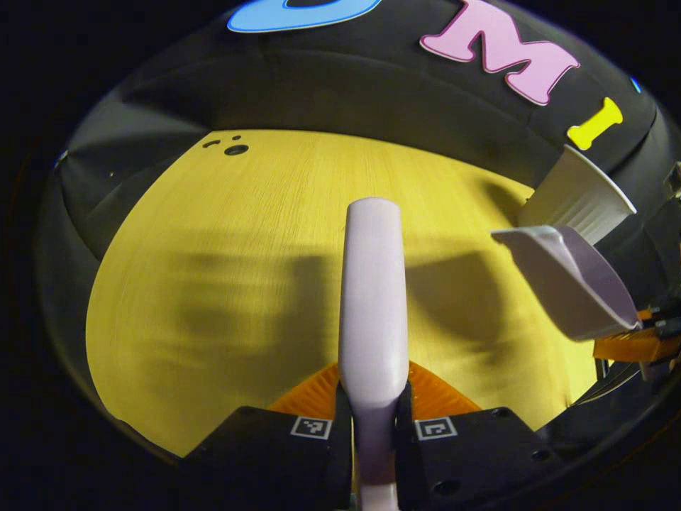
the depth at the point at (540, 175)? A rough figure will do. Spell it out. forty-seven centimetres
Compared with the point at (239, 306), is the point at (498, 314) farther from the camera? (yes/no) yes
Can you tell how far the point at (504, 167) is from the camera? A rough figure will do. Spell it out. forty-nine centimetres
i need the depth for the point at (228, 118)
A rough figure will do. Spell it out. forty-three centimetres
